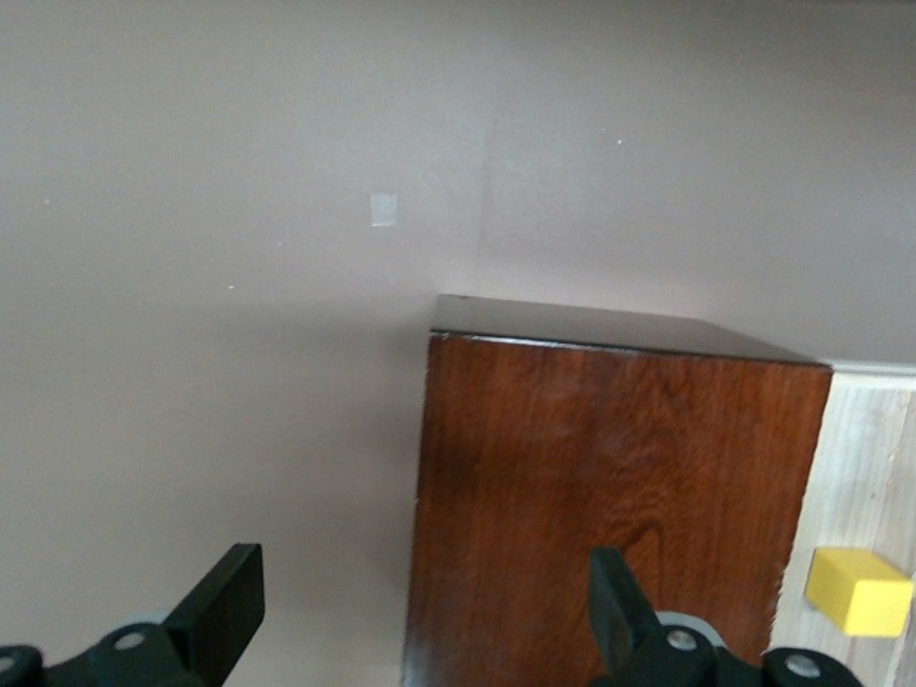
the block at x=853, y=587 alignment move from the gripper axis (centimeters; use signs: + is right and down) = 32, 15
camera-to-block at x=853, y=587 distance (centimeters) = 43
